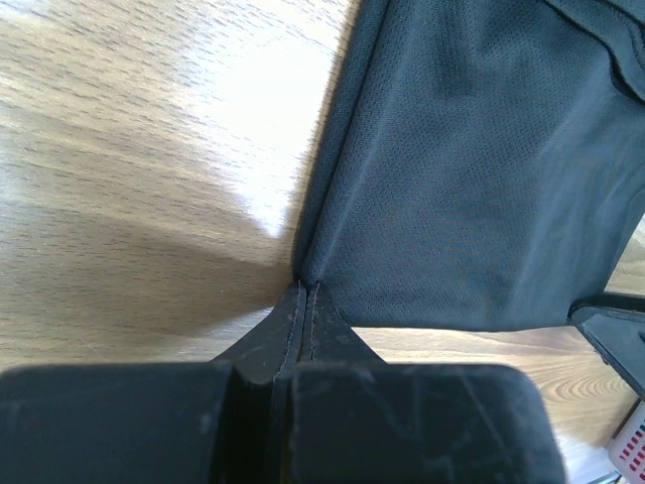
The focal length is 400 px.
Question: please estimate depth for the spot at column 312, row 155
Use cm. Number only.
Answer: 13.1

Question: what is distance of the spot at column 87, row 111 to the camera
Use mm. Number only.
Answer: 95

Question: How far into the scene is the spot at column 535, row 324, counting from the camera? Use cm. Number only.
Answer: 23.9

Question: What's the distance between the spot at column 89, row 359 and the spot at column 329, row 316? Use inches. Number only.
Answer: 3.0

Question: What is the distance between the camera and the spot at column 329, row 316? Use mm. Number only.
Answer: 107

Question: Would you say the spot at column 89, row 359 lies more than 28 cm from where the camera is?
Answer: nope

